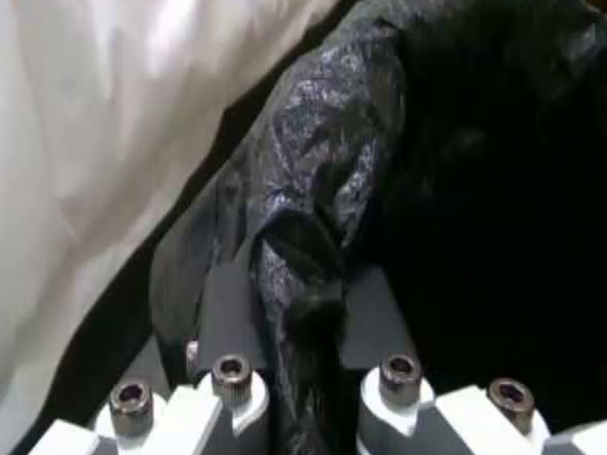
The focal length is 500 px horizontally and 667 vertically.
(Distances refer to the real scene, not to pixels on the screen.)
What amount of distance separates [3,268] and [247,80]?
1.127 ft

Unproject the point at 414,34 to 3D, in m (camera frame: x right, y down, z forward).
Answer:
(0.029, -0.038, 0.139)

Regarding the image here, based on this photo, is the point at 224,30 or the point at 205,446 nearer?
the point at 205,446

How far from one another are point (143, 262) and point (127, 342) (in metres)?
0.053

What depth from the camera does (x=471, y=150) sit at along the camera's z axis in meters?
0.175

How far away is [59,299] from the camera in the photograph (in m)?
0.297

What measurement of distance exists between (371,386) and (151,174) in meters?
0.317

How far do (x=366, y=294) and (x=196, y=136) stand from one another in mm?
354

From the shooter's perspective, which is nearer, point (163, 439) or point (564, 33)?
point (163, 439)

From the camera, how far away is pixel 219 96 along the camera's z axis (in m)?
0.462

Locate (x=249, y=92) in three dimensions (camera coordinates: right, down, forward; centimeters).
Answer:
(-6.3, -11.4, 57.1)

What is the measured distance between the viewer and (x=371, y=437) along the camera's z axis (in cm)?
9.5

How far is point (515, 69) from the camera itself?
0.166 metres

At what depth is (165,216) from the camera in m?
0.428

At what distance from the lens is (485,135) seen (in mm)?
174

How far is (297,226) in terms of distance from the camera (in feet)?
0.364

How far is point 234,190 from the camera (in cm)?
14.0

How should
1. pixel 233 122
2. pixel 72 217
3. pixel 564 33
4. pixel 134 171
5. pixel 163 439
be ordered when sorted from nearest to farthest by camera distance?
pixel 163 439 → pixel 564 33 → pixel 72 217 → pixel 134 171 → pixel 233 122

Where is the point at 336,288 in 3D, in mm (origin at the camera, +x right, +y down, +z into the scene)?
(7, 10, 111)

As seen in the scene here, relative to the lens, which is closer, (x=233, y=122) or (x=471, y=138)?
(x=471, y=138)

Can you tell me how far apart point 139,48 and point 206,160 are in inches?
6.21

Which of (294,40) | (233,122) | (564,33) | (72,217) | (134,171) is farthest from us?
(294,40)

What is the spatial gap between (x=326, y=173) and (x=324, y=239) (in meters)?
0.013
